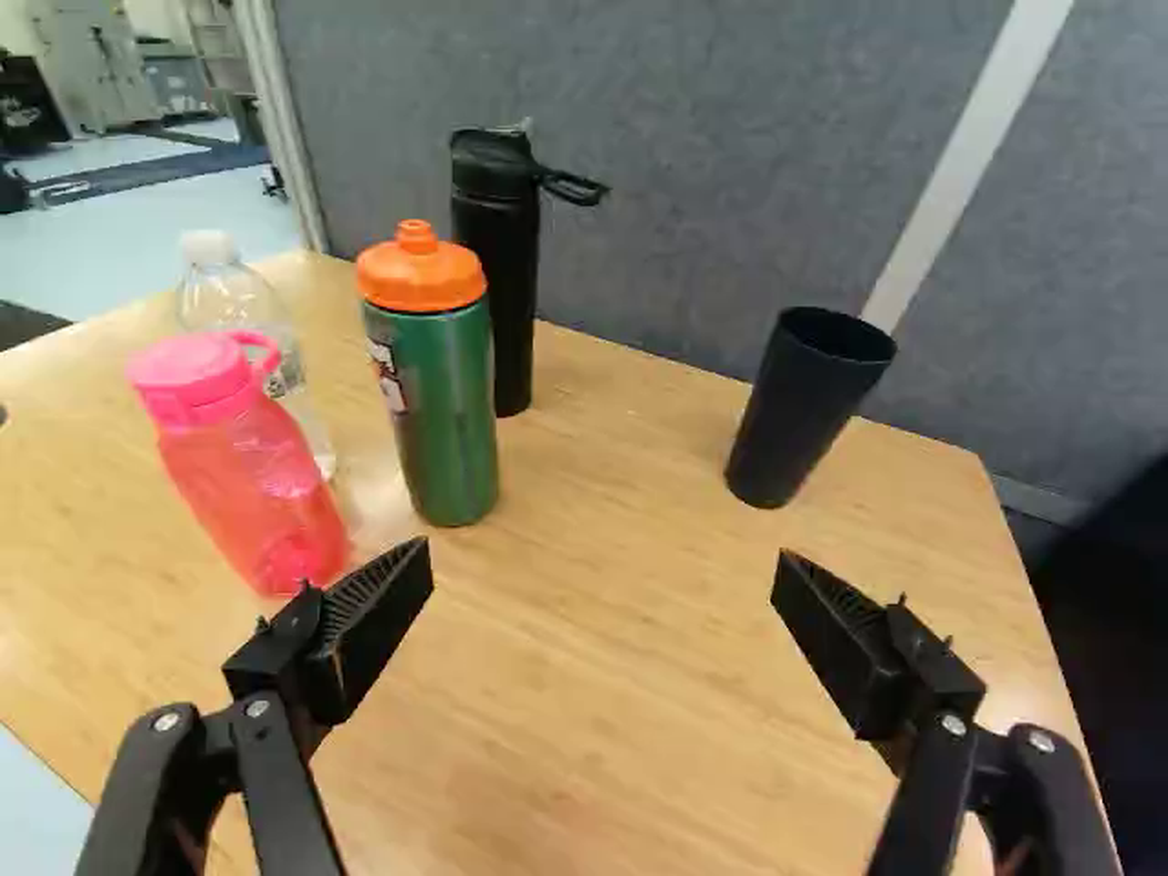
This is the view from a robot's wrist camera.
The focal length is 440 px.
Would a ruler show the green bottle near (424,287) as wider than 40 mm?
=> yes
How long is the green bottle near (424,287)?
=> approx. 214 mm
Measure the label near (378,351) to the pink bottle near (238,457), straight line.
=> approx. 90 mm
